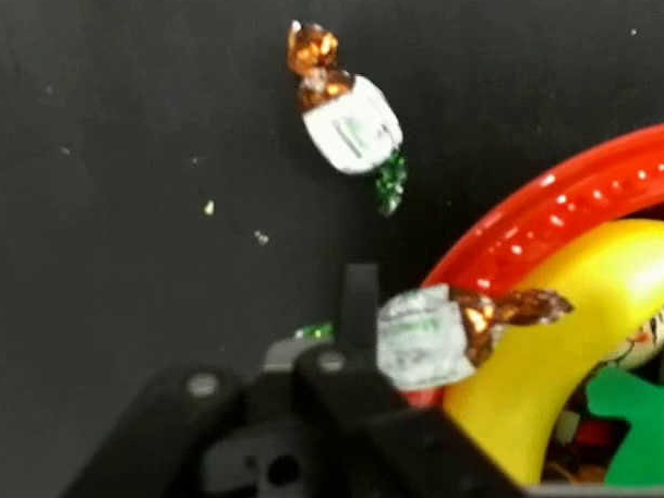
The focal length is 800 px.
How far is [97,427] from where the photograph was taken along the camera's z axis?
0.817 feet

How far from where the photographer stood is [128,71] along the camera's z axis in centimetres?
20.7

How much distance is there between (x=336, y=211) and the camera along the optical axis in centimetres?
22.8

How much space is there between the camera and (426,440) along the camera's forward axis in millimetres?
96

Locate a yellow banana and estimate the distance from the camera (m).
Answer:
(602, 286), 0.179 m

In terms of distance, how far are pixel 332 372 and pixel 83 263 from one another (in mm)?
129

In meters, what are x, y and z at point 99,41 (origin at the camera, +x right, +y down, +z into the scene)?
(-0.058, -0.052, 0.204)

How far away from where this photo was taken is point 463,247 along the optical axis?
0.602ft

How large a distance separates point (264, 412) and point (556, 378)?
0.296 feet

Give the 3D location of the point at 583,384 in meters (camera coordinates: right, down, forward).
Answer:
(0.062, 0.033, 0.194)

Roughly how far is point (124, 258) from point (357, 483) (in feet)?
0.467

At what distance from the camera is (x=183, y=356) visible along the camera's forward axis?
0.242m

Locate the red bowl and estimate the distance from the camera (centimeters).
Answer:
[613, 182], 17.5 centimeters

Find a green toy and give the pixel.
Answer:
[662,428]

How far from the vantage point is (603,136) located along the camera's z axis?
0.226m

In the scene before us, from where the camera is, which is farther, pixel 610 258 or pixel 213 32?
pixel 213 32

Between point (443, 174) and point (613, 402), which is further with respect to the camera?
point (443, 174)

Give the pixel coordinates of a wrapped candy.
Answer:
(426, 338)

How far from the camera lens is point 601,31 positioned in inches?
8.42

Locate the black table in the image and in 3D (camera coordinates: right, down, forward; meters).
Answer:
(3,101), at (-0.083, -0.038, 0.208)

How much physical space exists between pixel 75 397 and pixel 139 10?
0.116 meters
